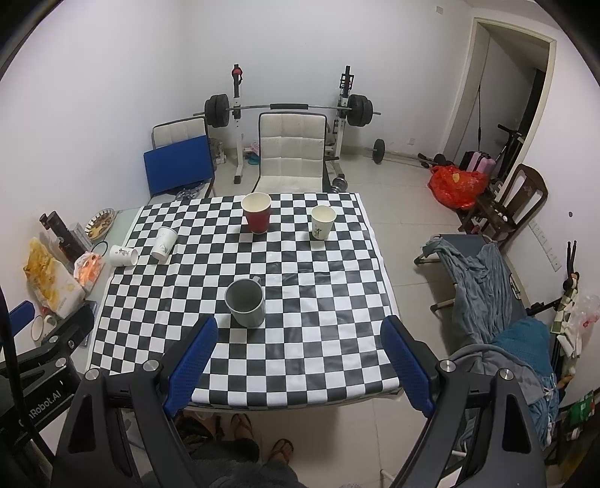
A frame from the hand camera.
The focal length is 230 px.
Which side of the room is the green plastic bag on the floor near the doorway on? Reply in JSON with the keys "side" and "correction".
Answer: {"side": "right", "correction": "The plastic bag on the floor near the doorway is red, not green."}
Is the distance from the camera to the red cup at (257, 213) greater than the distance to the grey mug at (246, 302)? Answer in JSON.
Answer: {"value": true}
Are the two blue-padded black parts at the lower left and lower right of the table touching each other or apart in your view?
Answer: They are apart, with a wide gap between them.
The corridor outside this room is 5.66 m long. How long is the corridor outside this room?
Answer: The corridor is 5.66 m long.
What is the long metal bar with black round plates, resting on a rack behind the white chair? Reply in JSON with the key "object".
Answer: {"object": "barbell"}
